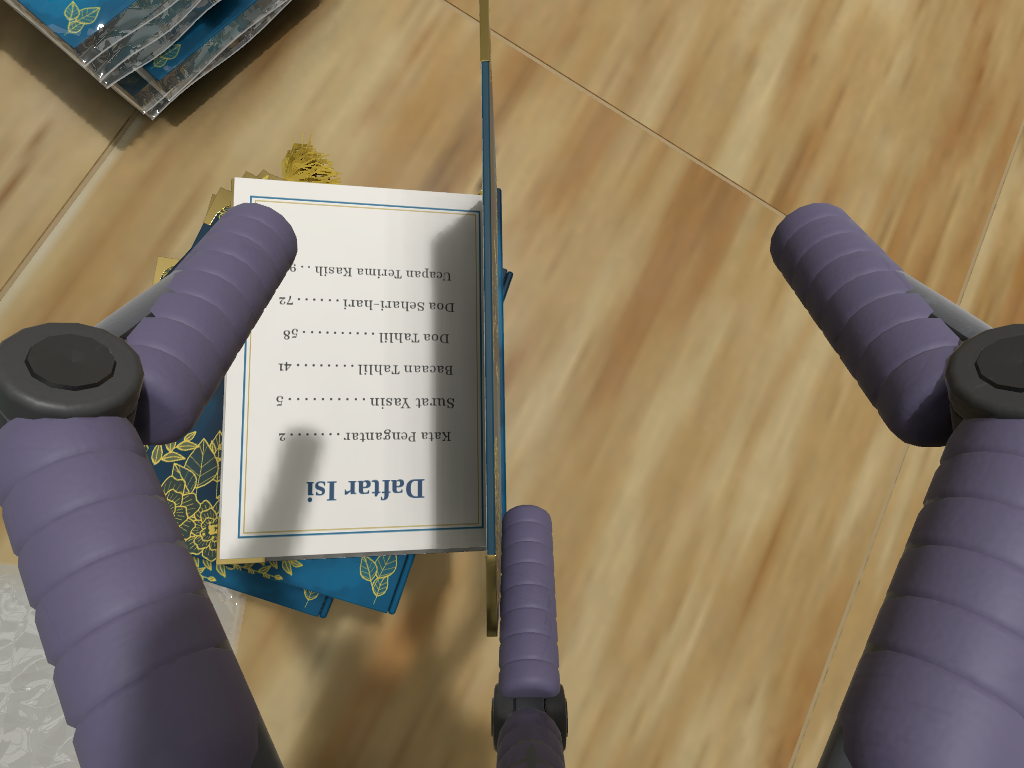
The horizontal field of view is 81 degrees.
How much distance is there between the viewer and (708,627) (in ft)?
1.377

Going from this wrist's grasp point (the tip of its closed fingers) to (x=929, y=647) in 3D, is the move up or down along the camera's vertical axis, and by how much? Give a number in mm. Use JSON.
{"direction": "down", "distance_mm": 30}

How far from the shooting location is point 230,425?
0.719 ft

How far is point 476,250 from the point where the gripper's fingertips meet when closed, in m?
0.128

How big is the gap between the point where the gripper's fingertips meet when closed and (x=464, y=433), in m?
0.112

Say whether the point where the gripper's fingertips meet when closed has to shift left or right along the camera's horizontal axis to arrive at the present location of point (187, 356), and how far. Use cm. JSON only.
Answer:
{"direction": "left", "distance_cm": 4.6}

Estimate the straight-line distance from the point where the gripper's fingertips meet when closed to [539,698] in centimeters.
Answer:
7.6

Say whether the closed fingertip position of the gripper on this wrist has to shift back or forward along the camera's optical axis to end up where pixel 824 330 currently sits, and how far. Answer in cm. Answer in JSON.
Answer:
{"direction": "back", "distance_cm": 3.8}

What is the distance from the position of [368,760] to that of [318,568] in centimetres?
21.1

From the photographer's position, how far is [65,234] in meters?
0.368

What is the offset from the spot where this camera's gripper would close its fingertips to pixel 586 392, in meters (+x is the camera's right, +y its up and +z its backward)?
(0.049, -0.012, -0.293)

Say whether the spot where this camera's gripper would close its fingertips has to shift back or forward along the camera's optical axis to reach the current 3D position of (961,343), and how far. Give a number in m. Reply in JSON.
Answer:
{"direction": "back", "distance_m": 0.058}

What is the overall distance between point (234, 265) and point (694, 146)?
1.472ft

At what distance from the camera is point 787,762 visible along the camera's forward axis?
41.9cm

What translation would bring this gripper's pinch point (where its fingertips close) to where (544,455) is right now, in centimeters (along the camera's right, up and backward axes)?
(1.8, -5.6, -28.1)

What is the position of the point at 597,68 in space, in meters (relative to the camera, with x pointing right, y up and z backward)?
(0.065, 0.242, -0.456)

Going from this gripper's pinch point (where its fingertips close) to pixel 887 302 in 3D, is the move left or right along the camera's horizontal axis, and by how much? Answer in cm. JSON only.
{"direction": "right", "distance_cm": 4.7}

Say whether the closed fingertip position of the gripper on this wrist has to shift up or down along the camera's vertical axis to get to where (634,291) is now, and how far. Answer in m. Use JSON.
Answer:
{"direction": "up", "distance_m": 0.062}

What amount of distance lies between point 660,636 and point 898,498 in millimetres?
221

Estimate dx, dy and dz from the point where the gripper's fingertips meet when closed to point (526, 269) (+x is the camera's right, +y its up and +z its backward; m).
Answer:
(0.006, 0.075, -0.295)
